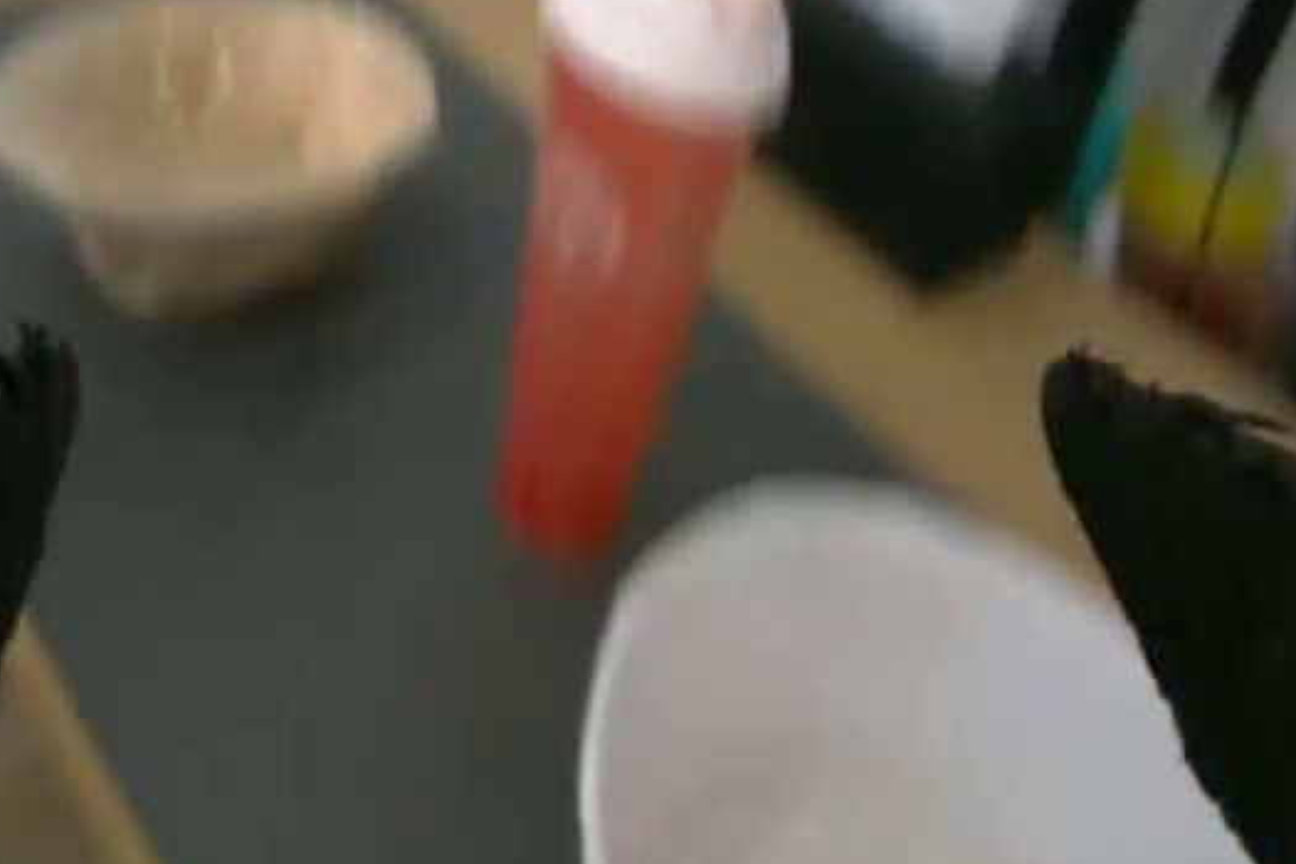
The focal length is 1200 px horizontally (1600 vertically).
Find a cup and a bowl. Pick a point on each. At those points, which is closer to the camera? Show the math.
Cup: pixel (660, 8), depth: about 41.3 cm
Bowl: pixel (216, 132), depth: about 62.3 cm
Compare the depths: 41.3 < 62.3
Closer: cup
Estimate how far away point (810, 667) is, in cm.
43.2
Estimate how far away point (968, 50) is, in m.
0.70
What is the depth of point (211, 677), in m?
0.45
